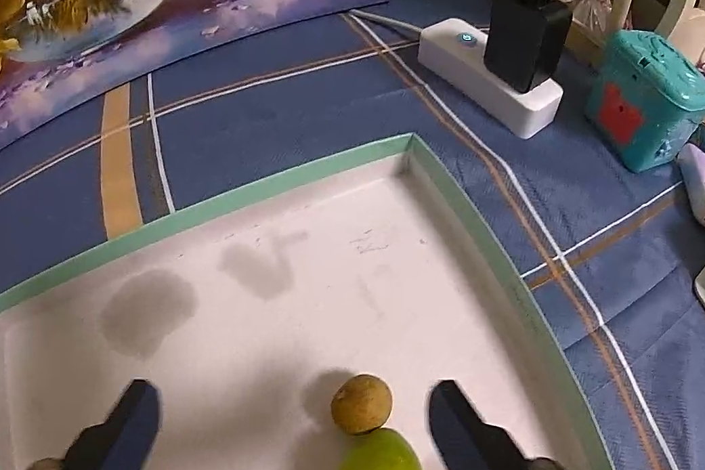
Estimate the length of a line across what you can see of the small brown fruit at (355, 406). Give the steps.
Real span ≈ 2.8 cm
Edges: (331, 419), (390, 389)
Apparent span = sqrt((390 - 331)^2 + (419 - 389)^2) = 66 px
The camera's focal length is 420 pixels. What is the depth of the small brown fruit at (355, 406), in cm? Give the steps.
Depth = focal length * real span / apparent span = 420 * 2.8 / 66 = 17.8 cm
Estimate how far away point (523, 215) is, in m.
0.220
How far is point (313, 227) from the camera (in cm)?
23.5
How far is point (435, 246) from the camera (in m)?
0.219
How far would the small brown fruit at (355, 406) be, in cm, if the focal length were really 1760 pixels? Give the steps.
Depth = focal length * real span / apparent span = 1760 * 2.8 / 66 = 74.7 cm
